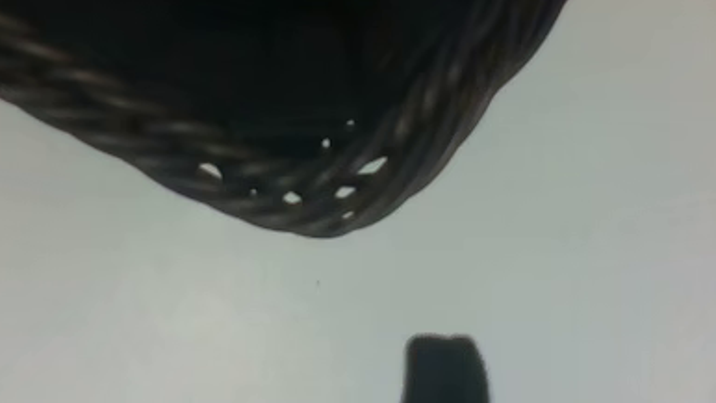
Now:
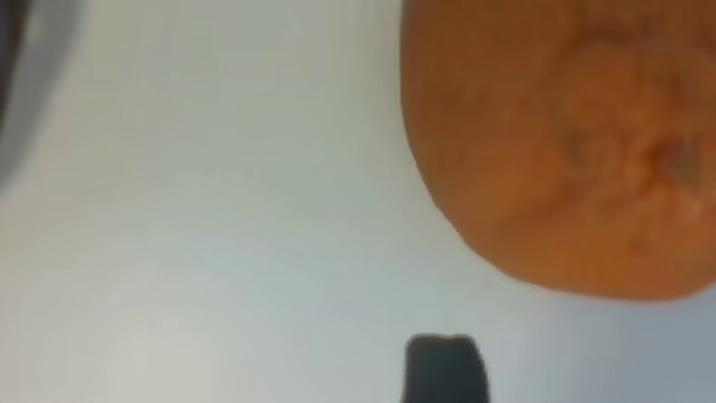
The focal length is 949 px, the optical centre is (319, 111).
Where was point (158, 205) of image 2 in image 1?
[590, 15]
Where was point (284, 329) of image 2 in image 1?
[664, 146]
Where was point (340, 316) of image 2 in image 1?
[713, 148]
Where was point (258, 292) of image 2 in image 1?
[651, 109]
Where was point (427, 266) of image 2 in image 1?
out of view
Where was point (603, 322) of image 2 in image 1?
out of view
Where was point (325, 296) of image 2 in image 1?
[706, 128]
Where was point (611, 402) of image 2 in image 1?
out of view
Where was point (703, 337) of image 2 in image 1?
out of view
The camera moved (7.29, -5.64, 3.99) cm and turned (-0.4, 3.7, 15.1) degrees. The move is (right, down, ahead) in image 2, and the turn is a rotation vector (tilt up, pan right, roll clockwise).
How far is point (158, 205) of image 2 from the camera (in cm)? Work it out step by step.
Same point in image 1: (590, 15)
Lens distortion: small
Without the rotation = (590, 15) rotated by (0.4, -3.7, -15.1) degrees = (491, -49)
Disparity in x = 491 - 158 = 333 px
Pixels from centre = 491 - 319 = 172 px
Depth = (focal length · move right - pixels from centre · move ahead) / disparity = (949 · 7.29 - 172 · 3.99) / 333 = (6918.21 - 686.28) / 333 = 6231.93 / 333 = 18.7 cm
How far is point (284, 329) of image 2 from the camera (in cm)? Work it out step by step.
Same point in image 1: (664, 146)
Lens distortion: small
Without the rotation = (664, 146) rotated by (0.4, -3.7, -15.1) degrees = (593, 58)
Disparity in x = 593 - 284 = 309 px
Pixels from centre = 593 - 319 = 274 px
Depth = (focal length · move right - pixels from centre · move ahead) / disparity = (949 · 7.29 - 274 · 3.99) / 309 = (6918.21 - 1093.26) / 309 = 5824.95 / 309 = 18.9 cm
